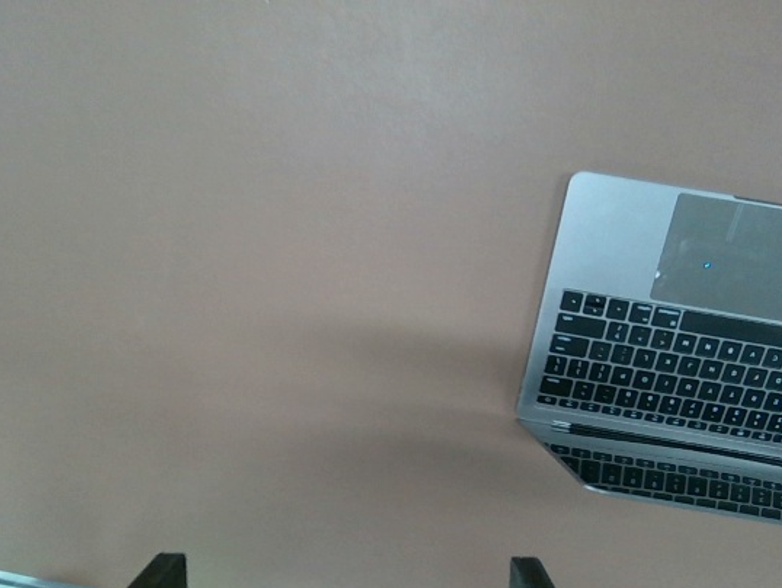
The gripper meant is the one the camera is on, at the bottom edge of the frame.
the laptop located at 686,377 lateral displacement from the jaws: 26.3 cm to the right
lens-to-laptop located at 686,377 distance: 47.1 cm
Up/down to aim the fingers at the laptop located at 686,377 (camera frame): Up
